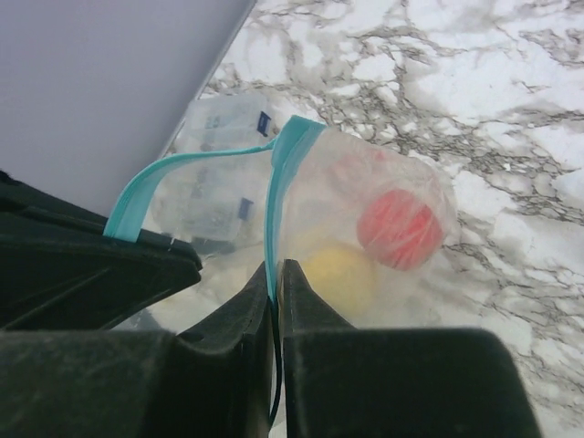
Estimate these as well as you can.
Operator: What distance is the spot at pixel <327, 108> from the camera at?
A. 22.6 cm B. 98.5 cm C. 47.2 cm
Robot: C
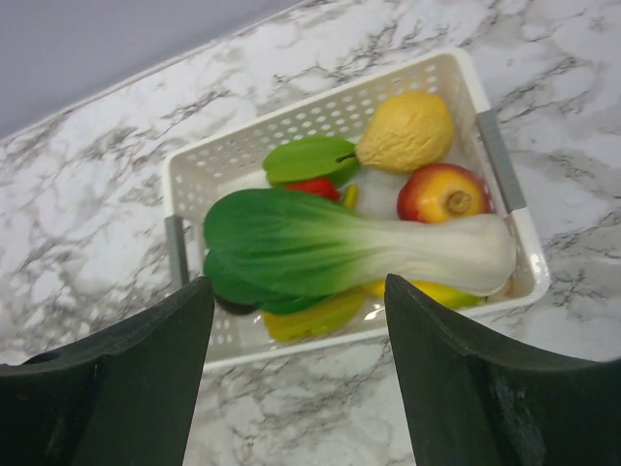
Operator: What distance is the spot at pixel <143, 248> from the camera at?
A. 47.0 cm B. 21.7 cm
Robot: A
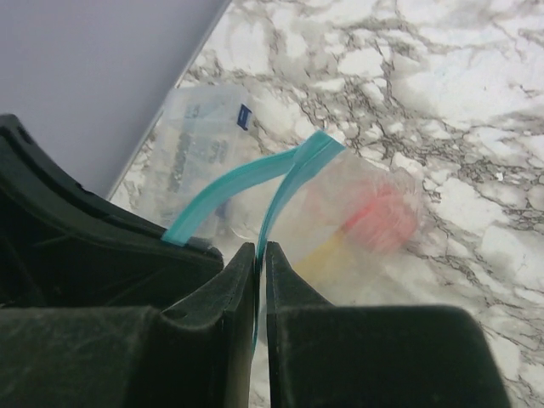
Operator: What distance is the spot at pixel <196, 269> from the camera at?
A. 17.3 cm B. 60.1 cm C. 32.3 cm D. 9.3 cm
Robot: A
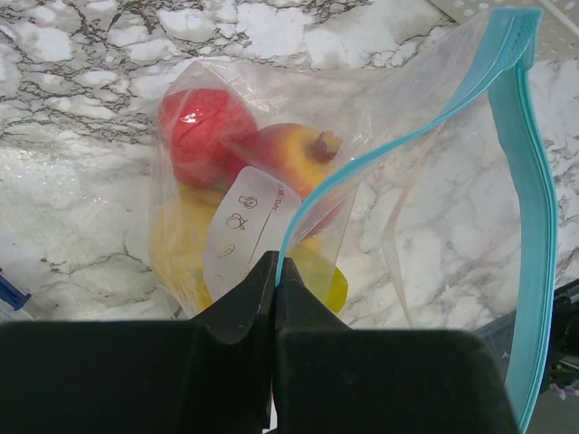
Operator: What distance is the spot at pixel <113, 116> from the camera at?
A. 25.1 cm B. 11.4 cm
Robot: A
